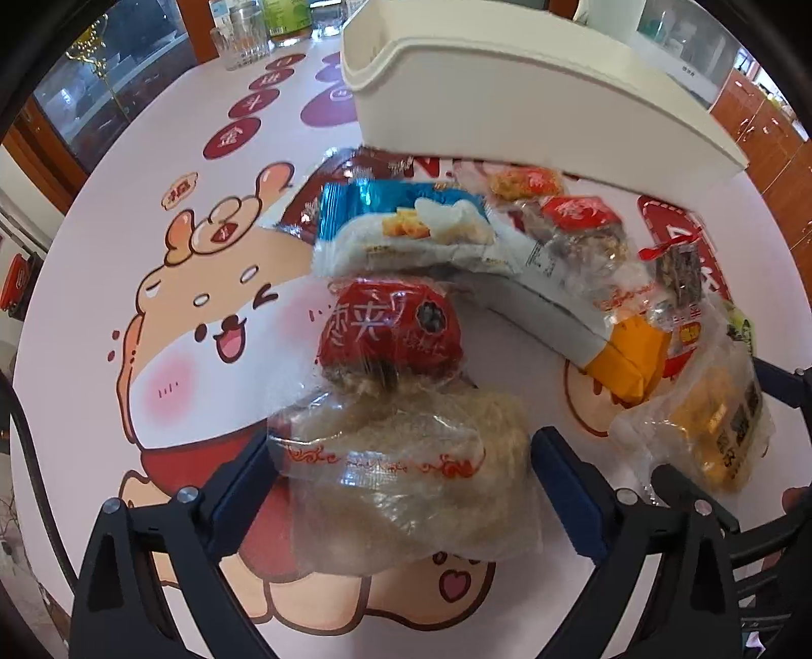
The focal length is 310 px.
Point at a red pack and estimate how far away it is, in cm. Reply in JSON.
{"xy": [391, 330], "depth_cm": 9.1}
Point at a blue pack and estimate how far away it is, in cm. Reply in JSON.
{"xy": [400, 223], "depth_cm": 10.3}
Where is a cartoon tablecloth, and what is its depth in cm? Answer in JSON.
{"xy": [202, 315], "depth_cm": 14.1}
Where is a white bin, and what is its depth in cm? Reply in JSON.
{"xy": [507, 96], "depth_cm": 11.9}
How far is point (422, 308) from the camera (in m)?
0.094
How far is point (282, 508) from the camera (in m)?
0.112
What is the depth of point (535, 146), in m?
0.151
